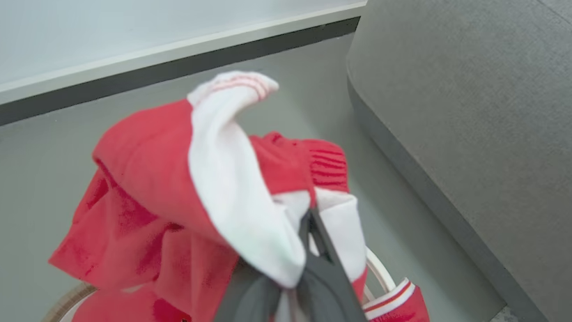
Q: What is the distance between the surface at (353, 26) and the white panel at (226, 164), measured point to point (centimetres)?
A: 77.4
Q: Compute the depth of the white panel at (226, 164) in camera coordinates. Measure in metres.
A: 0.087
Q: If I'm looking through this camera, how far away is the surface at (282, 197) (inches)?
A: 3.6
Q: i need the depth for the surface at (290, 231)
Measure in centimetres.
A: 8.1
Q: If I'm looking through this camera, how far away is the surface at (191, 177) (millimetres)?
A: 87
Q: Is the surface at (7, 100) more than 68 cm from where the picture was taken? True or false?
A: false
